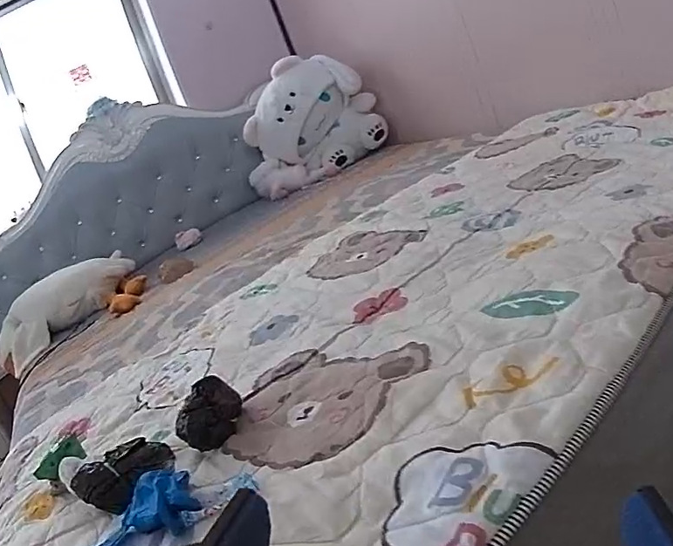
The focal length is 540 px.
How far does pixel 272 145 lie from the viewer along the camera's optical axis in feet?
7.871

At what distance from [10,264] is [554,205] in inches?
83.43

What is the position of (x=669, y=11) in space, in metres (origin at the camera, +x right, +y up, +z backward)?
(0.858, 0.774, -1.155)

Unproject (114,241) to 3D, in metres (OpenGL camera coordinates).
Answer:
(-0.980, 0.163, -2.223)

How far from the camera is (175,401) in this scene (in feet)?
2.364

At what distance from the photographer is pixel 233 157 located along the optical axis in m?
2.483

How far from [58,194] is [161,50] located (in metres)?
0.867

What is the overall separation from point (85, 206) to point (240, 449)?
78.65 inches

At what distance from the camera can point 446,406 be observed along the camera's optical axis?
0.433 meters

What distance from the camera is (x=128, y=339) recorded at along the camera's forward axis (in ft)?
4.183

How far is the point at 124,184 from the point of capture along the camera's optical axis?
2.251 meters

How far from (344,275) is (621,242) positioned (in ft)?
1.508

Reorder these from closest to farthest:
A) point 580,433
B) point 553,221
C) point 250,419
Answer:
point 580,433
point 250,419
point 553,221

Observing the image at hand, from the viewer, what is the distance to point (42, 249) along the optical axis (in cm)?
206.5

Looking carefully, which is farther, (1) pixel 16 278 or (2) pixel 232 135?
(2) pixel 232 135

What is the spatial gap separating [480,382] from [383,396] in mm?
94

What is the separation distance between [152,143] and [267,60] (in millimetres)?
790

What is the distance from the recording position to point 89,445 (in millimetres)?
702

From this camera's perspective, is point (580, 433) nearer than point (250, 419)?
Yes

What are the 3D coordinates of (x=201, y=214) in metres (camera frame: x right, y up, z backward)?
(-0.625, 0.274, -2.411)

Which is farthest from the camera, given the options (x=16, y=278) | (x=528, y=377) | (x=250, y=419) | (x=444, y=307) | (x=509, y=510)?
(x=16, y=278)

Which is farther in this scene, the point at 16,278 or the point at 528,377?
the point at 16,278

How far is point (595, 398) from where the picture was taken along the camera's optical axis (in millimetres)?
367
